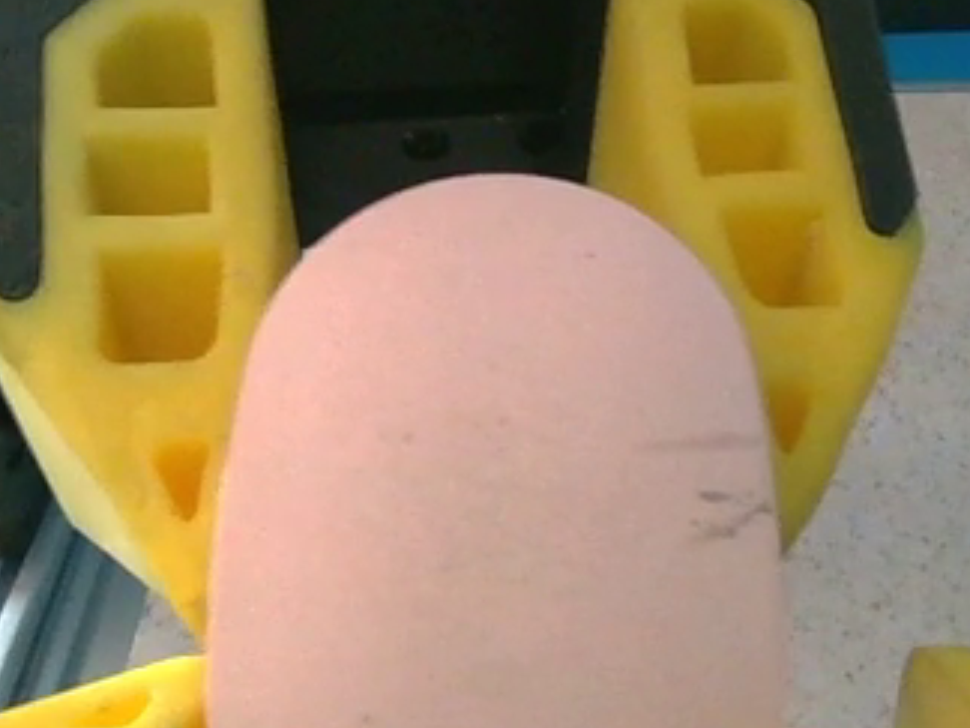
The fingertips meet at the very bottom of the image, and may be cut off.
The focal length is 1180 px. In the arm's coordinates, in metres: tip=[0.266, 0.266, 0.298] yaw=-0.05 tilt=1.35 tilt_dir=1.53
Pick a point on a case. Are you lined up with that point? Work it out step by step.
Case: pixel (495, 564)
Where the gripper would land, going straight down: (575, 711)
Error right in the image ≈ -0.006 m
Error up in the image ≈ -0.003 m
Image right, in the arm's axes = (cos(yaw), sin(yaw)) = (cos(-0.05), sin(-0.05)) = (0.999, -0.050)
Image up, in the arm's axes = (-sin(yaw), cos(yaw)) = (0.050, 0.999)
Move = error right × image right + error up × image up = -0.006 × (0.999, -0.050) + (-0.003) × (0.050, 0.999) = (-0.006, -0.003) m
Target = tip + move = (0.266, 0.266) + (-0.006, -0.003) = (0.260, 0.263) m
Length of the move = √((-0.006)² + (-0.003)²) = 0.007 m
Lined up (within 0.02 m)? 0.007 < 0.02, so yes
